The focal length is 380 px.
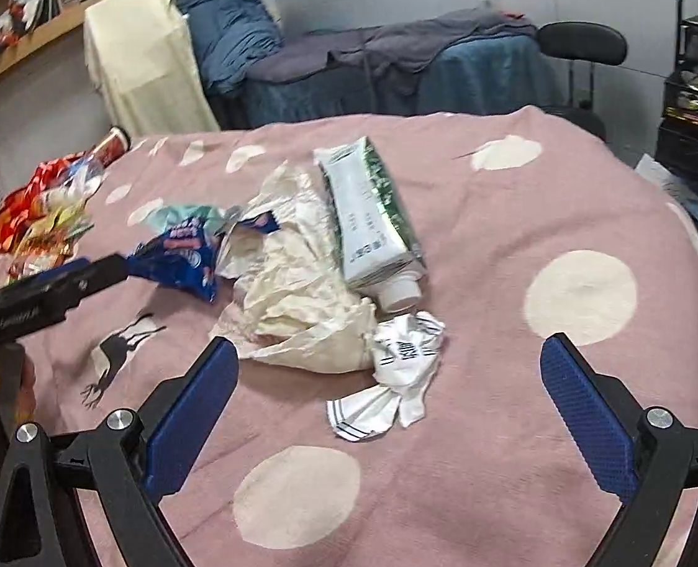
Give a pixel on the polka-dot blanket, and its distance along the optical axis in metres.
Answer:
[507,454], 0.148 metres

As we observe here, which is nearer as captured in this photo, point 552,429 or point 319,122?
point 552,429

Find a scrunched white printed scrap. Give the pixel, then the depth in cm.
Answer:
[404,367], 20.8 cm

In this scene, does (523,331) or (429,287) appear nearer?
(523,331)

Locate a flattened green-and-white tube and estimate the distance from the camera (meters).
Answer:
(373,217), 0.246 meters

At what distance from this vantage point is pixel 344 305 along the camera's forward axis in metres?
0.240

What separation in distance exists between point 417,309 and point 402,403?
0.252 ft

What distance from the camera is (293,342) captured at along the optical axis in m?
0.226

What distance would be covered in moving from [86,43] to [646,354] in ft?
6.498

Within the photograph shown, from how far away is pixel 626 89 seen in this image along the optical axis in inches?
34.74

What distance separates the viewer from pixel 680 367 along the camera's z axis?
14.2 cm

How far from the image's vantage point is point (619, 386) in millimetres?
75

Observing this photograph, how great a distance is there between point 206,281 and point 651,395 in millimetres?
292

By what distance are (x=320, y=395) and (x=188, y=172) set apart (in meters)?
0.520

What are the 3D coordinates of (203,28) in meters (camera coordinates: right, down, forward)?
(-0.963, -1.532, 1.870)

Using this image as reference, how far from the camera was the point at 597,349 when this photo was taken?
0.544ft

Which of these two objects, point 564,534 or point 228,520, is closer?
point 564,534

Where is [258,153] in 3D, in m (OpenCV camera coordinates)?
(-0.137, -0.188, 0.532)

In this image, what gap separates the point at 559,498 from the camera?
0.394 ft

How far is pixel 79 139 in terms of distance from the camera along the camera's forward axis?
64.55 inches
